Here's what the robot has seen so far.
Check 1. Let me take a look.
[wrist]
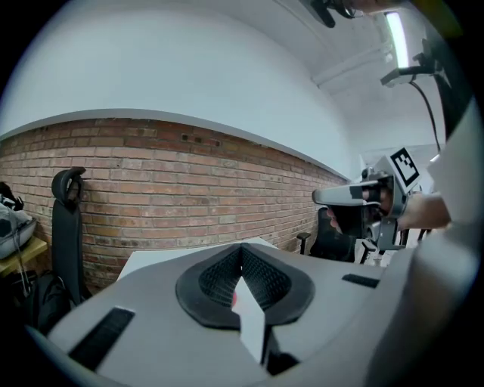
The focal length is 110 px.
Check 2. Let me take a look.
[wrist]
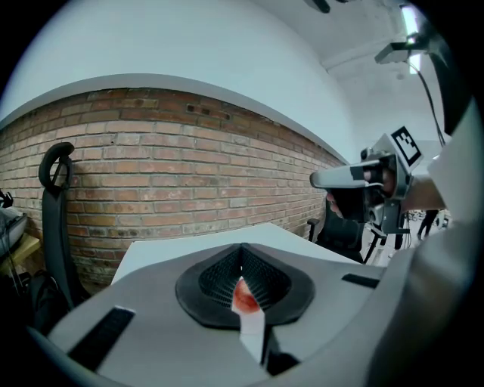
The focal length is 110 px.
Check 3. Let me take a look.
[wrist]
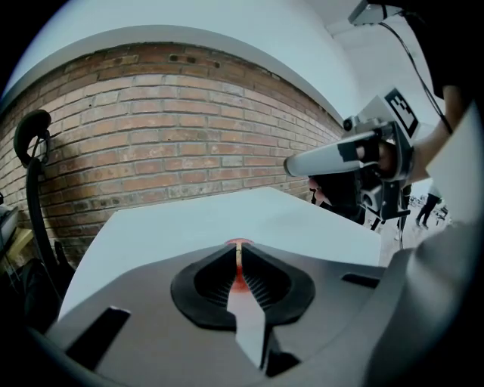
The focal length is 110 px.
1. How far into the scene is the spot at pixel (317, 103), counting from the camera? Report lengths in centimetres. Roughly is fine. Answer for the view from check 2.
74 cm
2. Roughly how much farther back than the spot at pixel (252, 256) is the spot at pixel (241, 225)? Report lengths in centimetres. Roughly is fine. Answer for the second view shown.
57 cm
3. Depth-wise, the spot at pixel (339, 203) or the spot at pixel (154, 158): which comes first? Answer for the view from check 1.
The spot at pixel (339, 203)
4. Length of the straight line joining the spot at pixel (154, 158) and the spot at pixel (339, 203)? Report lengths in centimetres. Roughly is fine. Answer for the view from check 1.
69 cm
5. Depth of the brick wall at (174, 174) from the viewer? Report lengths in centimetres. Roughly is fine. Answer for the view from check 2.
44 cm
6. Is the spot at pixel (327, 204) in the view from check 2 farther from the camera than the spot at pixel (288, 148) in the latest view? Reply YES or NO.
YES
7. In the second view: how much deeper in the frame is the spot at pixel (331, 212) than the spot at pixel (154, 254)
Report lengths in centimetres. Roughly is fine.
72 cm
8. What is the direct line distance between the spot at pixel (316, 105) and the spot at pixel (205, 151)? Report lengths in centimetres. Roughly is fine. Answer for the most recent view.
101 cm
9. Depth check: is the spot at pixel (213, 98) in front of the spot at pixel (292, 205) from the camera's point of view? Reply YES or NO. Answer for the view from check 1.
YES
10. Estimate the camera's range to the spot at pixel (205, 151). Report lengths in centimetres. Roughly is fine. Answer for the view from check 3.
45 cm
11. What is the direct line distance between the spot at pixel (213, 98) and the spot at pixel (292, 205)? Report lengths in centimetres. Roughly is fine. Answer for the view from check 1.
100 cm
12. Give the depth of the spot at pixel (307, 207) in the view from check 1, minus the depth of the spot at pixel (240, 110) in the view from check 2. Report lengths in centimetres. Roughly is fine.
60 cm
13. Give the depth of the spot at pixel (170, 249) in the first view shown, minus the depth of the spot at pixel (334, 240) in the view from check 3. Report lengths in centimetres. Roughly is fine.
27 cm
